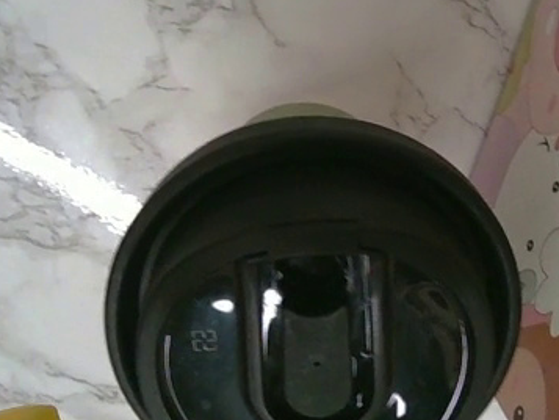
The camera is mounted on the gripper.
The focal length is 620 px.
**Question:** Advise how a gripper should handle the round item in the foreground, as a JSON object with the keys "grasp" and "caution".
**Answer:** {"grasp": "close gently around the sides, below the rim", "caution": "keep it upright in case there is liquid inside, and avoid pressing on the central piece"}

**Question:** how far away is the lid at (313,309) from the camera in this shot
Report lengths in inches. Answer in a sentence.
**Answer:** That's 4.5 inches.

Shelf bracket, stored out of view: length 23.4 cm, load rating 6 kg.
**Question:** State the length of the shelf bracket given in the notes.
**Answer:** 23.4 cm

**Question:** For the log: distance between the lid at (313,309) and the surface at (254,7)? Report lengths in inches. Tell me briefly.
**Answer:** Close to 5.4 inches.

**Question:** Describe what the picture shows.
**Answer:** A round black lid with a raised central piece sits over a white marble-patterned surface with grey veins, with part of a pastel cartoon print along the right edge and a bit of something yellow in the bottom left corner.

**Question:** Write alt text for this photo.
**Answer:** Close-up from above of a glossy black lid on a marble-patterned surface.

